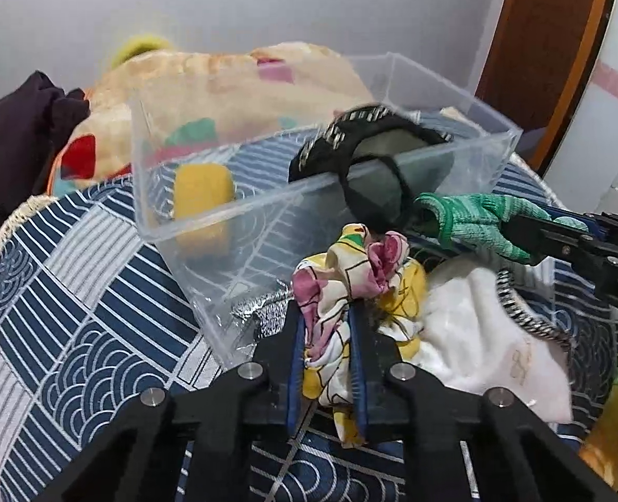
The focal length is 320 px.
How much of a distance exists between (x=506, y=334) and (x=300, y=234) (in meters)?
0.118

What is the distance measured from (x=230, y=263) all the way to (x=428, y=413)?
0.384ft

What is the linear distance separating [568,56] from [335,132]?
2.072 meters

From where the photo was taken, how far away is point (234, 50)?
1249mm

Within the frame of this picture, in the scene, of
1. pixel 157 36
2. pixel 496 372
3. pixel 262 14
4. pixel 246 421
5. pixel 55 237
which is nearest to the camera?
pixel 246 421

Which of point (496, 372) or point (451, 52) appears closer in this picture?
point (496, 372)

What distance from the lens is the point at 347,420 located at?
0.105 metres

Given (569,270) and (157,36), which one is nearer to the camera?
(569,270)

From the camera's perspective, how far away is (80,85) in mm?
1018

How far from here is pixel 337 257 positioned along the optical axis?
12.0cm

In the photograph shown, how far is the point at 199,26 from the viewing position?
3.582 ft

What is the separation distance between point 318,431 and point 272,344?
0.257ft

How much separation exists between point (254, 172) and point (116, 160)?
363 millimetres

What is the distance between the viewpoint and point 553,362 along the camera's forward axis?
129 millimetres

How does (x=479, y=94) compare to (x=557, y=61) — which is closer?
(x=557, y=61)

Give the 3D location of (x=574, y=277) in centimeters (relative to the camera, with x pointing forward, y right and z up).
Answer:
(20.0, 22.1, -2.7)

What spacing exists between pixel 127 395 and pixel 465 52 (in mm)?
2437

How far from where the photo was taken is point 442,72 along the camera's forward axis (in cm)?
179.0

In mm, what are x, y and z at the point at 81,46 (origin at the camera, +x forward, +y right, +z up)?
(892, -996, 838)

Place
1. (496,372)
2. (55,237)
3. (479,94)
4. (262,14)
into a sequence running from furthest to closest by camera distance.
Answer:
(479,94)
(262,14)
(55,237)
(496,372)

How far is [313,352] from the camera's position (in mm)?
109

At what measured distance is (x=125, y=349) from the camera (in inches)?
6.25

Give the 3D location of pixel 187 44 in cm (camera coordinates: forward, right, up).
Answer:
(113.1, -55.6, 90.0)
